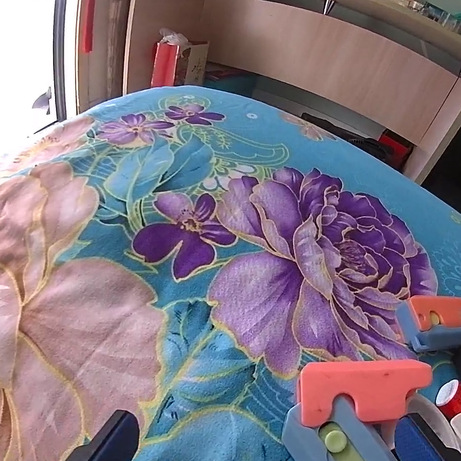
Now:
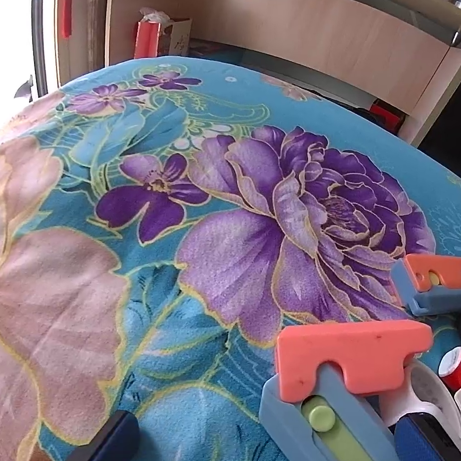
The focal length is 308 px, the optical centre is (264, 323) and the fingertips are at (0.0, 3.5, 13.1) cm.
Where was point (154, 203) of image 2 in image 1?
[187, 242]
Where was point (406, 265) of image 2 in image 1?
[410, 306]
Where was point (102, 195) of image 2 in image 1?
[138, 231]
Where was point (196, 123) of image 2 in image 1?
[222, 162]
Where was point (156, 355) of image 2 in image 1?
[193, 381]
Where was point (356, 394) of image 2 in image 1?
[365, 422]
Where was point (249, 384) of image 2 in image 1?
[273, 410]
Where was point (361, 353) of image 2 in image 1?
[370, 387]
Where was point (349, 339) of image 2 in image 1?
[361, 375]
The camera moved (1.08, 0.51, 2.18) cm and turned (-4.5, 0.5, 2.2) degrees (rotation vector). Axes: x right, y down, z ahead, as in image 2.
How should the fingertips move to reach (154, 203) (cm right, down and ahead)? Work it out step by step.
Same point in image 1: (187, 242)
Lens distortion: too large to triangulate
Estimated depth ≈ 16.0 cm
Right of the camera ≈ -6.3 cm
Down from the camera ≈ -6.9 cm
Offset = (right, down, depth) - fingertips = (-6.3, -6.9, 16.0) - (0.0, 3.5, 13.1) = (-6.3, -10.4, 2.9) cm
Between the fingers? no
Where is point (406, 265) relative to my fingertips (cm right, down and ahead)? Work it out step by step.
Same point in image 1: (410, 306)
Lens distortion: too large to triangulate
Estimated depth ≈ 16.9 cm
Right of the camera ≈ 8.6 cm
Down from the camera ≈ -3.5 cm
Offset = (right, down, depth) - fingertips = (8.6, -3.5, 16.9) - (0.0, 3.5, 13.1) = (8.6, -7.0, 3.8) cm
Between the fingers? no
